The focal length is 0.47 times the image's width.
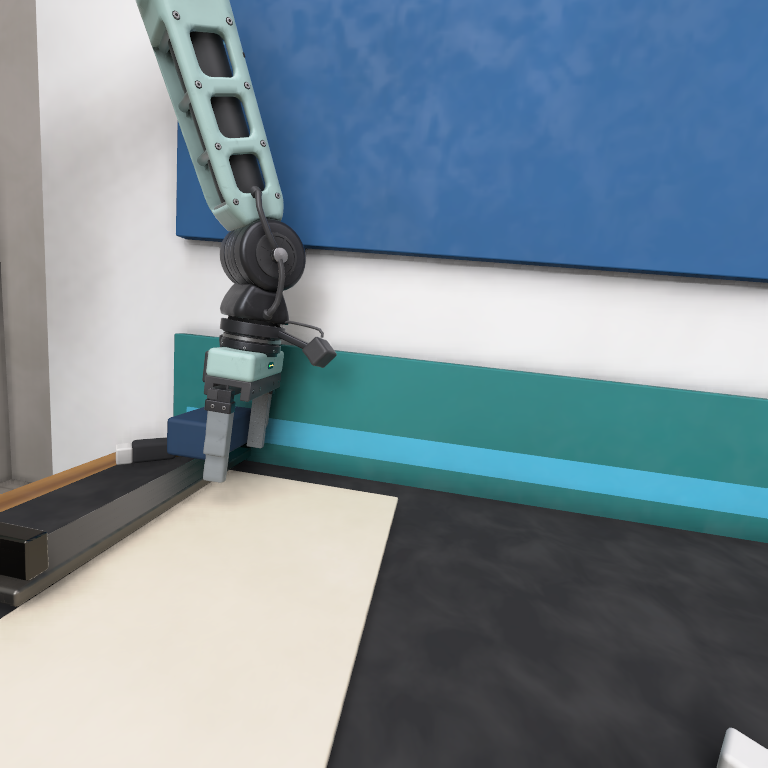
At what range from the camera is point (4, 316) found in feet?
5.91

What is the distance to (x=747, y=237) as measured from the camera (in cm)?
40.8

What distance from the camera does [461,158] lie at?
0.44 metres

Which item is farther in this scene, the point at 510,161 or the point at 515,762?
the point at 510,161

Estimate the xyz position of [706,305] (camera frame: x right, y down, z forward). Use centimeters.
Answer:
(37.5, -9.1, 44.0)

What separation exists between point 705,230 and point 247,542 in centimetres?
56.9

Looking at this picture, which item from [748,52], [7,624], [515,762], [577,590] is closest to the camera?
[515,762]

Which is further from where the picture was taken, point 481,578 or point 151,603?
point 481,578

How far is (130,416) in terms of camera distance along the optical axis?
0.58m

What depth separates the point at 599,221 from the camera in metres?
0.43

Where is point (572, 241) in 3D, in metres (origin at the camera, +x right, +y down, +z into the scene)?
(0.217, -0.164, 0.435)

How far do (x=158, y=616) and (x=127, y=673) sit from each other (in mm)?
41

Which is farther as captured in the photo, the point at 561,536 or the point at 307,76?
the point at 307,76

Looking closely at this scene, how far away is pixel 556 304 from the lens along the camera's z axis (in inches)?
18.31

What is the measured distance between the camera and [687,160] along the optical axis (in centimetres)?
40.7

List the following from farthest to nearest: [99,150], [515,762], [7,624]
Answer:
1. [99,150]
2. [7,624]
3. [515,762]

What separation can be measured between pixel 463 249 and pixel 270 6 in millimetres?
368

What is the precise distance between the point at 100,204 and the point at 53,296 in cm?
15.9

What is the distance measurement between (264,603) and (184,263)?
0.46m

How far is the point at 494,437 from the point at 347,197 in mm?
351

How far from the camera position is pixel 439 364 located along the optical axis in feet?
1.57

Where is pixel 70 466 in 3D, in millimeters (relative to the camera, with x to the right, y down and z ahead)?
(-505, 133, 610)

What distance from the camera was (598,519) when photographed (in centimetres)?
46.4
